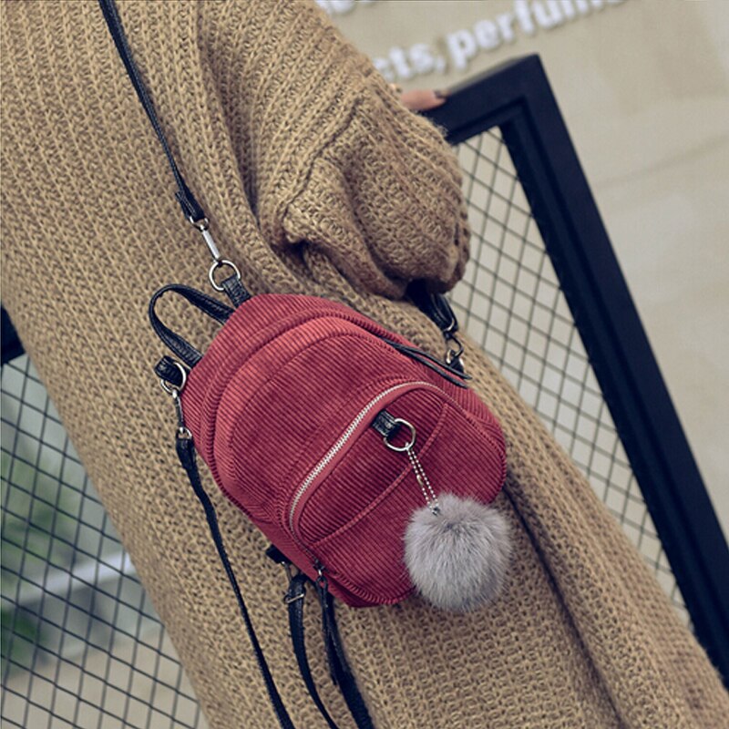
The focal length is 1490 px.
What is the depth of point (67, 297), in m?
1.05
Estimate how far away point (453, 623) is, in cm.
103.0
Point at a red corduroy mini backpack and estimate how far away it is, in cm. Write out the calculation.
Location: (347, 450)
Opposite edges: (164, 289), (497, 581)
Size in the image = sqrt((497 - 164)^2 + (581 - 289)^2) = 443 px
Physical size: about 27.2 cm
Depth = focal length * physical size / size in the image = 1490 * 27.2 / 443 = 91.5 cm
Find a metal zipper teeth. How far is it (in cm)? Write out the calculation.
Location: (342, 444)
Opposite edges: (289, 528), (405, 382)
Size in the image = sqrt((405 - 289)^2 + (528 - 382)^2) = 186 px
Physical size: about 11.3 cm
Depth = focal length * physical size / size in the image = 1490 * 11.3 / 186 = 90.5 cm
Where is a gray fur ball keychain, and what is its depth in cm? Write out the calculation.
Location: (454, 544)
Opposite edges: (399, 418), (479, 606)
Size in the image = sqrt((479 - 399)^2 + (606 - 418)^2) = 204 px
Physical size: about 12.5 cm
Depth = focal length * physical size / size in the image = 1490 * 12.5 / 204 = 91.3 cm
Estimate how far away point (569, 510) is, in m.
1.04
